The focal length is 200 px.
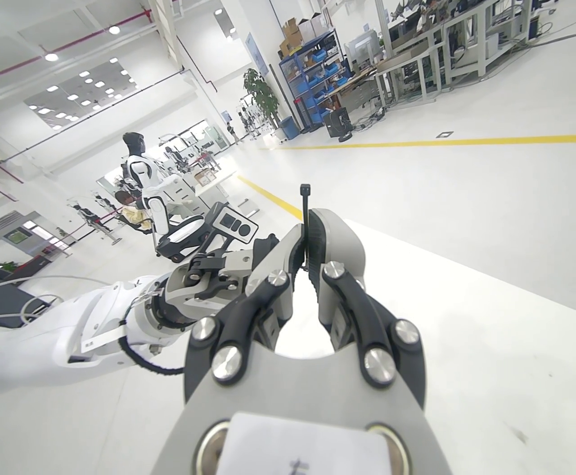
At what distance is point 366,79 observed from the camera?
3552 mm

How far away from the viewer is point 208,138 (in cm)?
649.9

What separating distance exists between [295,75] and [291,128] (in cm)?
116.9

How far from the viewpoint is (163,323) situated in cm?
25.4

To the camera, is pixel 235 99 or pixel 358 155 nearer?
pixel 358 155

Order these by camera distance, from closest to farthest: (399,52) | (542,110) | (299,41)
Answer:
(542,110) → (399,52) → (299,41)

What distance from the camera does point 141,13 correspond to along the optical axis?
17.870 ft

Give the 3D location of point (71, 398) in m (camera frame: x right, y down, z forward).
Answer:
(-1.913, 1.441, 1.615)

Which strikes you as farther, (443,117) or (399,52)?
(399,52)

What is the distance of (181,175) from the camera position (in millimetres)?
2673

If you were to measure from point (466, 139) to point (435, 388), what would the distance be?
229.4cm

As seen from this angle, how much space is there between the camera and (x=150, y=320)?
0.249m

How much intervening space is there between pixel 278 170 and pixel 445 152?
2.738 m

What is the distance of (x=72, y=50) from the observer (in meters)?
5.223

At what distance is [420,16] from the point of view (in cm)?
316.3

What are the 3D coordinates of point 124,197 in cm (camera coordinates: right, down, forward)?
(-282.0, -38.9, 312.9)

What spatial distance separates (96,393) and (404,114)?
4.551 m

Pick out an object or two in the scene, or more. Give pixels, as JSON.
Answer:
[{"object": "zip tie", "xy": [305, 198]}]
